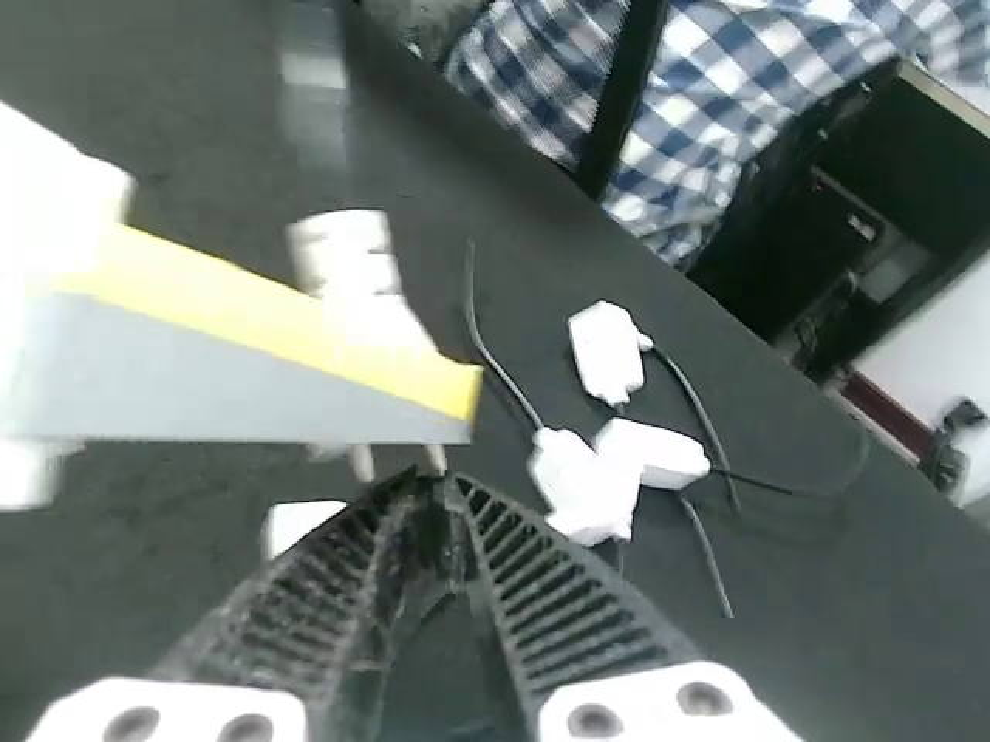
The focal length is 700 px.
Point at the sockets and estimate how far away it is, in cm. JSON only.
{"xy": [607, 345], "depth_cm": 36.8}
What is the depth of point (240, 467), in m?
0.284
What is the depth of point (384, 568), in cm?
9.8
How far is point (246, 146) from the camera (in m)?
0.384
